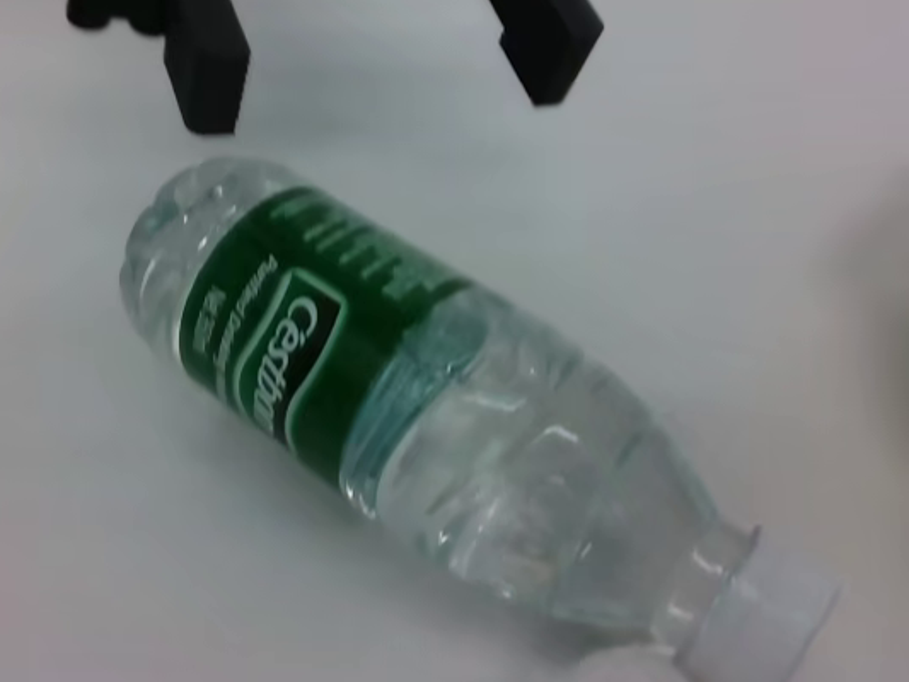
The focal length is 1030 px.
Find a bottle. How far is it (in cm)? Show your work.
Position in the image: (444, 408)
Endpoints: (143, 212), (801, 651)
Apparent size = √((801 − 143)² + (651 − 212)²) = 791 px
Real size ≈ 17.7 cm
Distance from the camera = focal length × real size ÷ apparent size = 1030 × 17.7 ÷ 791 = 23.0 cm
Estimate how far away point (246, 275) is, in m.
0.24
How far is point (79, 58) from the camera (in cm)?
40.5
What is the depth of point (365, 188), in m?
0.35
